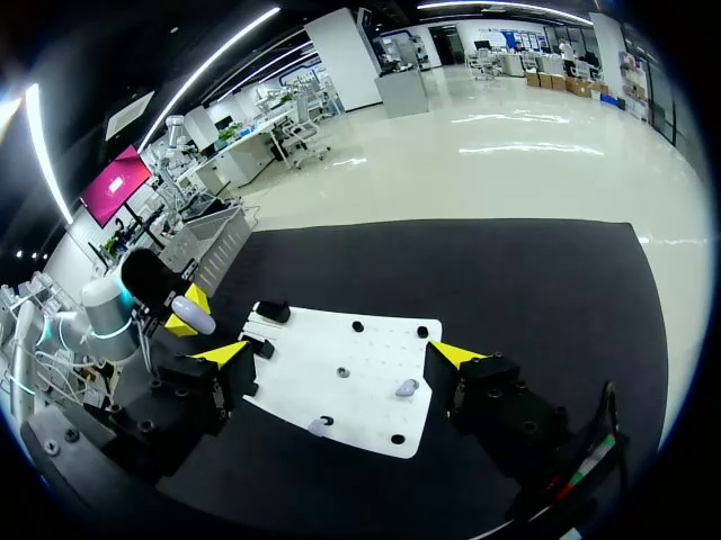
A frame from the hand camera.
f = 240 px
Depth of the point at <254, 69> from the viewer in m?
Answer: 4.00
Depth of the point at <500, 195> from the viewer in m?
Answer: 1.38
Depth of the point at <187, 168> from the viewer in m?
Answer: 3.38
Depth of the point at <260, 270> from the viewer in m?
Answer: 0.45
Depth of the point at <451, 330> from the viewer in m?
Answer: 0.25
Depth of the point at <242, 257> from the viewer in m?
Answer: 0.52
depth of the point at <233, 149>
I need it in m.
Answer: 3.09
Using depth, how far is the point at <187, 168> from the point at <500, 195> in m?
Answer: 4.62
